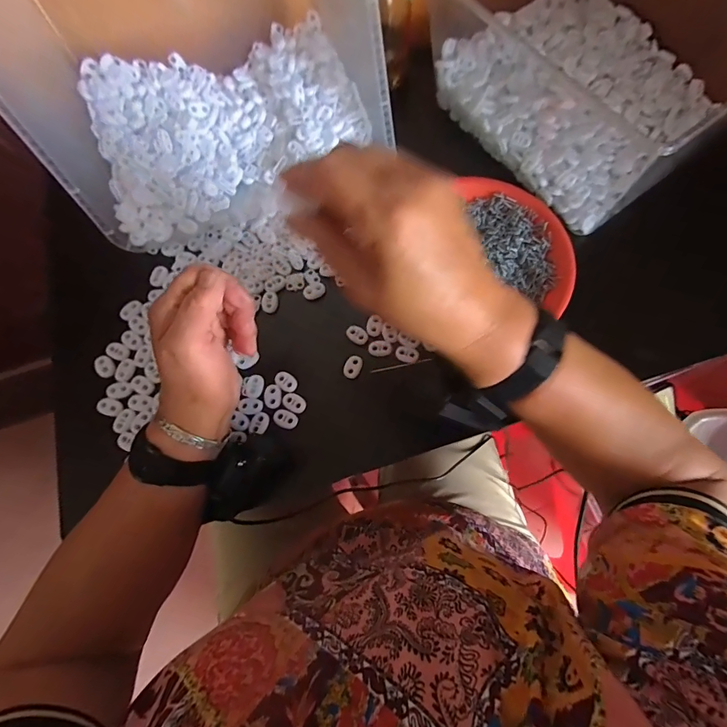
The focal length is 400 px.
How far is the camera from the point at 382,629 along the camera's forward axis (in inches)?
9.51

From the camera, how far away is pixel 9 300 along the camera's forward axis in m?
1.26

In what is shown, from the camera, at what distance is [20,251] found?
1189 mm

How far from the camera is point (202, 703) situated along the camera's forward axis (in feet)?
0.76

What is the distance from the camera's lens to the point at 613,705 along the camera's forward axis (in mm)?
159

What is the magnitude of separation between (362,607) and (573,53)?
0.59m

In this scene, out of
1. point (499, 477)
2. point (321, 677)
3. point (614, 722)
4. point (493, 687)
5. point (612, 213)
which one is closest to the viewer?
point (614, 722)

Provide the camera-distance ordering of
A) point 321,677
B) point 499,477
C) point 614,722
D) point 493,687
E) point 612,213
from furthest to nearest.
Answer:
point 499,477 > point 612,213 > point 321,677 > point 493,687 > point 614,722

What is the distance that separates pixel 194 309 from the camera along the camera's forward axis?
280 mm

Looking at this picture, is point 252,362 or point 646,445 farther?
point 252,362

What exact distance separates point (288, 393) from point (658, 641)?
316 mm

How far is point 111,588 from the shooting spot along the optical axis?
0.30 m

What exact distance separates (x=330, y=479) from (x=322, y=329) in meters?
0.15

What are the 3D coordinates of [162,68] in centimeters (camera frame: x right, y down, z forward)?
(-20.1, -30.2, 43.7)

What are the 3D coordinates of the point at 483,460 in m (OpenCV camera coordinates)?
(0.160, 0.127, 0.510)

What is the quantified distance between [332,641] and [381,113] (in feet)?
1.44

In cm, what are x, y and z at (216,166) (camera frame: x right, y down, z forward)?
(-15.3, -21.2, 45.1)

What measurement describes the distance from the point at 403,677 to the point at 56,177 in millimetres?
455

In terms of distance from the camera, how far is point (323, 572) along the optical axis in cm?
34.0

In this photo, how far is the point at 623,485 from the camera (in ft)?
0.81

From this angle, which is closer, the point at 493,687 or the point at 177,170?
the point at 493,687

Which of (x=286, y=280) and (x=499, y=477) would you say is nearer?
(x=286, y=280)

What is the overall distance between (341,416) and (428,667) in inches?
8.89
